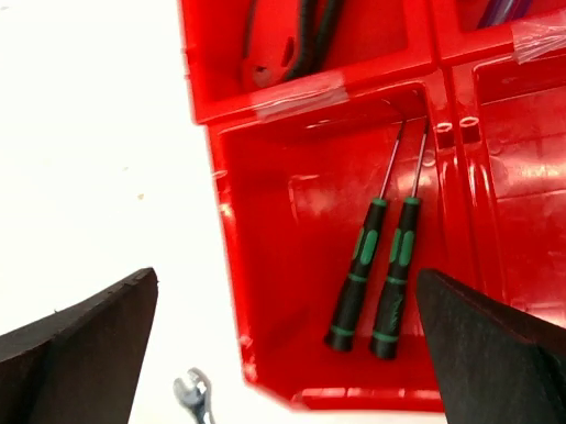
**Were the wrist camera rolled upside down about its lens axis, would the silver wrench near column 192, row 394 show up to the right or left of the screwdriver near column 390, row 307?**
right

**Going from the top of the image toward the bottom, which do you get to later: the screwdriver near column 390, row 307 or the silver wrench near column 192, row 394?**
the silver wrench

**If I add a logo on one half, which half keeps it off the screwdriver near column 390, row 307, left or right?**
left

